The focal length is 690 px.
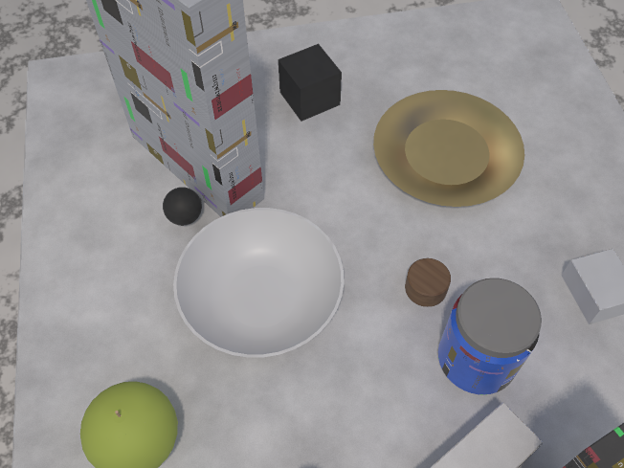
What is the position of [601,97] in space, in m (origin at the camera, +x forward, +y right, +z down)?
(0.882, 0.371, -0.175)

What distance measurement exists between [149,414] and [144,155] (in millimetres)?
354

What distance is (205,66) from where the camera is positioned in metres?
0.579

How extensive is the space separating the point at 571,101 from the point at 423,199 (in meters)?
0.262

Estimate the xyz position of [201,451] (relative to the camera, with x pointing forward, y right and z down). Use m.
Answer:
(0.645, -0.103, 0.203)

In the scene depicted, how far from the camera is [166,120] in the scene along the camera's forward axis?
71.9 cm

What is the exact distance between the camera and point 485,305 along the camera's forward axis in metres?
0.609

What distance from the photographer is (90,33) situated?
207.4cm

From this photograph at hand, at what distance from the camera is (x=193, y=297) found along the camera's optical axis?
70.6 centimetres

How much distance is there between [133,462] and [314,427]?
17.0 centimetres

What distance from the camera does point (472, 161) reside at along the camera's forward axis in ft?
2.697

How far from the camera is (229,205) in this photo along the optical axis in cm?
74.9

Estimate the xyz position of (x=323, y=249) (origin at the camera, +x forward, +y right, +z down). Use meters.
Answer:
(0.724, 0.013, 0.016)

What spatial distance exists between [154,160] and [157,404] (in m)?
0.333

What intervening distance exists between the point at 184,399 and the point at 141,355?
0.217 ft

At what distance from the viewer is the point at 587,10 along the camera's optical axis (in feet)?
6.969

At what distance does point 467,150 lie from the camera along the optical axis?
831mm
